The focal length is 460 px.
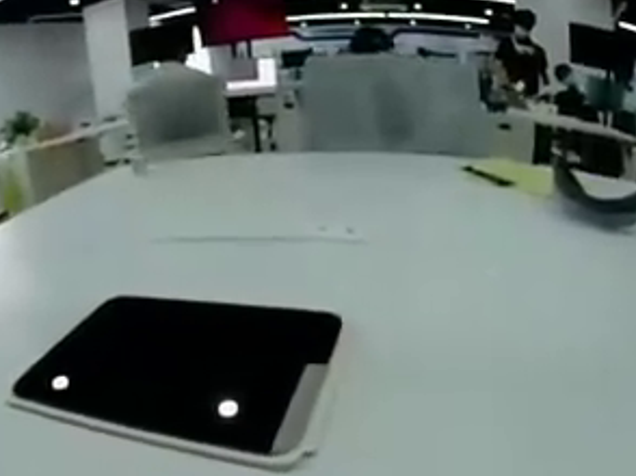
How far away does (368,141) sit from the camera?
44.74 inches

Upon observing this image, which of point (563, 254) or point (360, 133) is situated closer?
point (563, 254)

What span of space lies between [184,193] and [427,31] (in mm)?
6681

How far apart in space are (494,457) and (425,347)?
0.115m

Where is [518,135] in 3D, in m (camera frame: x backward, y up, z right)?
(-2.744, 0.717, 1.296)

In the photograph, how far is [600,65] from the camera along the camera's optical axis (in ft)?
10.667

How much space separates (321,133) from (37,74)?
18.577 feet

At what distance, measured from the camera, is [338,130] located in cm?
114.5

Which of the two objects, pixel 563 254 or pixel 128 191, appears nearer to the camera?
pixel 563 254

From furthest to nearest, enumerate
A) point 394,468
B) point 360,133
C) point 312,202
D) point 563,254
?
point 360,133 → point 312,202 → point 563,254 → point 394,468

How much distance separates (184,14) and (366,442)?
7243mm

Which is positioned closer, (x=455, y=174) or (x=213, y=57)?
(x=455, y=174)

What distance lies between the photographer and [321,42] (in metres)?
6.632

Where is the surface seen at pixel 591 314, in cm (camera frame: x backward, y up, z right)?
(-37.1, -5.7, 25.8)

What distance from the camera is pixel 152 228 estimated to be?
2.078ft

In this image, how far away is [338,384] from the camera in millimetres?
291

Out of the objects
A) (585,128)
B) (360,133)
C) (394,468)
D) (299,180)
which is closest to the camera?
(394,468)

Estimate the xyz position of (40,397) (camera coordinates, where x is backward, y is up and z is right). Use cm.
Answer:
(-27.1, -10.8, -20.1)

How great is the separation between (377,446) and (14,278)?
515 mm

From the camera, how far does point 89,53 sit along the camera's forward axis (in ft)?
17.829

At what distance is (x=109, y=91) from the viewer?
556.4 centimetres

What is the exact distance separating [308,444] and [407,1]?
7.303 metres

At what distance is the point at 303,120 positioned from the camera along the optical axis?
115.3 cm
